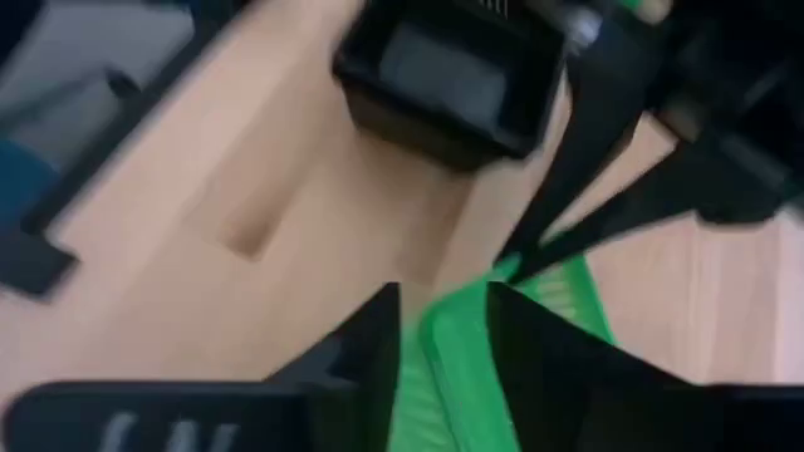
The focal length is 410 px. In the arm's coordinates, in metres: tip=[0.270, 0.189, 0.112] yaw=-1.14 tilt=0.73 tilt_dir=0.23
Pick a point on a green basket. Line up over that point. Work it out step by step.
Green basket: pixel (450, 408)
Where the gripper would land: (387, 336)
Offset right in the image ≈ 0.032 m
Offset up in the image ≈ -0.036 m
Image right, in the arm's axes = (cos(yaw), sin(yaw)) = (cos(-1.14), sin(-1.14)) = (0.418, -0.909)
Image up, in the arm's axes = (-sin(yaw), cos(yaw)) = (0.909, 0.418)
Move = offset right × image right + offset up × image up = 0.032 × (0.418, -0.909) + (-0.036) × (0.909, 0.418) = (-0.019, -0.044) m
Goal = tip + move = (0.270, 0.189) + (-0.019, -0.044) = (0.251, 0.145) m
Distance to move = √((-0.019)² + (-0.044)²) = 0.048 m
Lined up already (within 0.02 m)? 0.048 ≥ 0.02, so no
